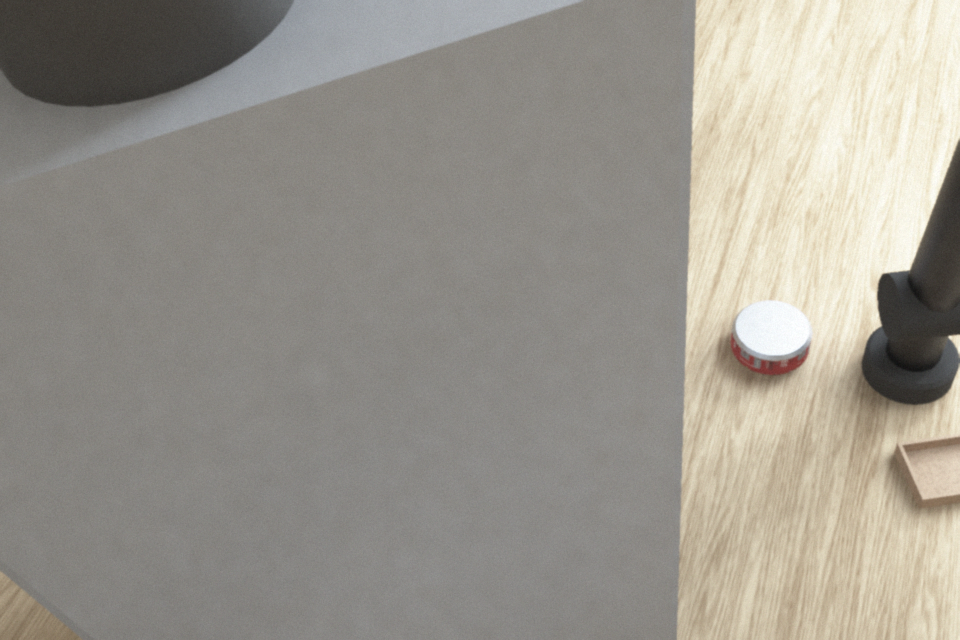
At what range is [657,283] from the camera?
0.421m

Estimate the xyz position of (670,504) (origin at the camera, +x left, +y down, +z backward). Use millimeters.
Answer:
(-116, 113, -577)

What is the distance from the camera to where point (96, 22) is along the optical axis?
0.934 ft

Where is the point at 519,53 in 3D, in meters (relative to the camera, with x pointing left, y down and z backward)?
(-0.013, -0.088, -0.313)

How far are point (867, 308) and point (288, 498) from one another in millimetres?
831

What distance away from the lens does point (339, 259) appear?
352 millimetres

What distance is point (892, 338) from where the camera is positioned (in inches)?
36.81

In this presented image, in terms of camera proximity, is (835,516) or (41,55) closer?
(41,55)

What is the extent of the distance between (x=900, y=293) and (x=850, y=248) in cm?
24.9

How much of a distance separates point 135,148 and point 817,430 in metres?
0.848

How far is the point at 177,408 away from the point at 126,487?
0.173ft

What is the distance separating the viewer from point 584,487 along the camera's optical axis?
529mm

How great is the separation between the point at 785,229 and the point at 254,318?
94.5 centimetres

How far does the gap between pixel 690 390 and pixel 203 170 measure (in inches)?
31.98

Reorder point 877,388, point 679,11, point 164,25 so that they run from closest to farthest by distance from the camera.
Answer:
point 164,25, point 679,11, point 877,388

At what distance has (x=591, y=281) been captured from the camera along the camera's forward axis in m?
0.406

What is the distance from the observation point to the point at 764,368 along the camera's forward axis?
1.027 metres

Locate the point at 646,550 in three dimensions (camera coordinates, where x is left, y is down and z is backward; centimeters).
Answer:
(-10.8, 14.9, -61.2)

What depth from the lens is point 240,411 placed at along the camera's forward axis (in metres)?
0.394

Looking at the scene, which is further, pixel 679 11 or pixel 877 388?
pixel 877 388

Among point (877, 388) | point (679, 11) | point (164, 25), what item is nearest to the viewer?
point (164, 25)

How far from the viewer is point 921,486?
3.037 ft
